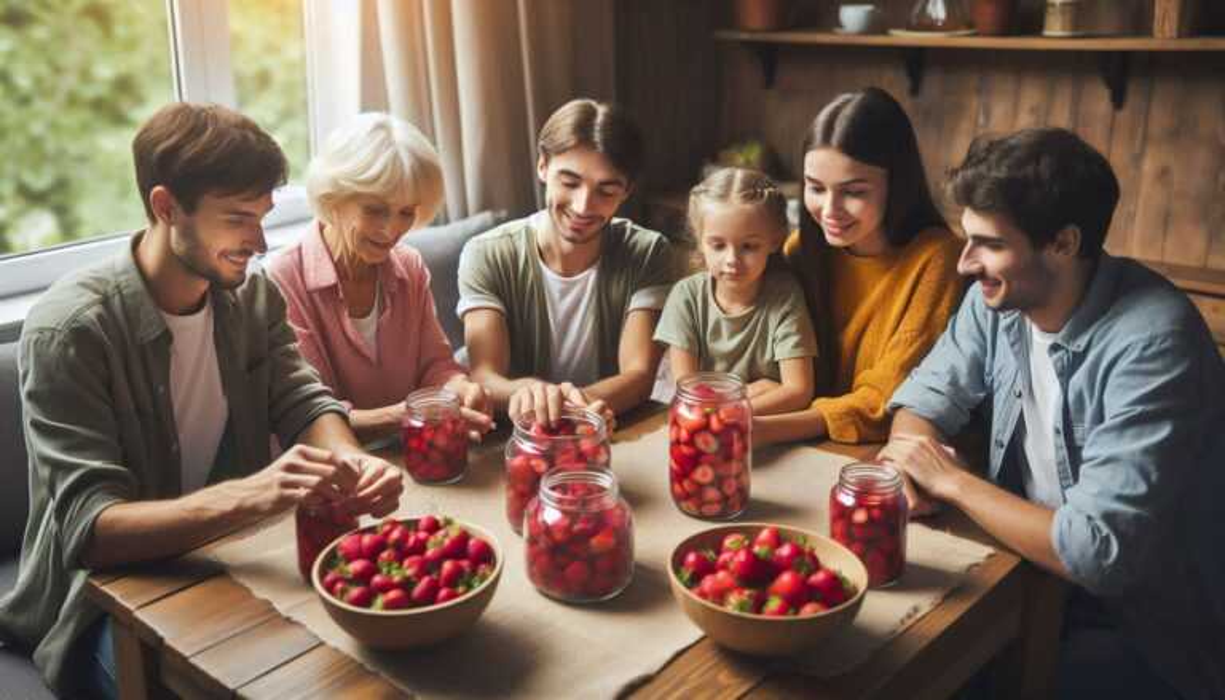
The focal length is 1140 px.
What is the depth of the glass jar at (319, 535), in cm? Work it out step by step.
Edge pixels: (352, 514), (301, 576)
Actual size ≈ 9.5 cm
Size in pixels = sqrt((352 - 301)^2 + (576 - 514)^2) = 80 px
Distance = focal length * actual size / size in pixels = 1140 * 9.5 / 80 = 135.4 cm
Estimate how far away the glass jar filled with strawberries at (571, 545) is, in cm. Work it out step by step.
Edge pixels: (577, 470), (577, 604)
Actual size ≈ 15.2 cm
Size in pixels = 604 - 470 = 134 px
Distance = focal length * actual size / size in pixels = 1140 * 15.2 / 134 = 129.3 cm
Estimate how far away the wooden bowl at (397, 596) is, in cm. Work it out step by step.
Edge pixels: (310, 575), (501, 575)
Actual size ≈ 19.7 cm
Size in pixels = 501 - 310 = 191 px
Distance = focal length * actual size / size in pixels = 1140 * 19.7 / 191 = 117.6 cm
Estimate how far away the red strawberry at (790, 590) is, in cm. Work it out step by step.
Edge pixels: (772, 580), (807, 596)
Actual size ≈ 4.0 cm
Size in pixels = sqrt((807 - 772)^2 + (596 - 580)^2) = 38 px
Distance = focal length * actual size / size in pixels = 1140 * 4.0 / 38 = 120.0 cm
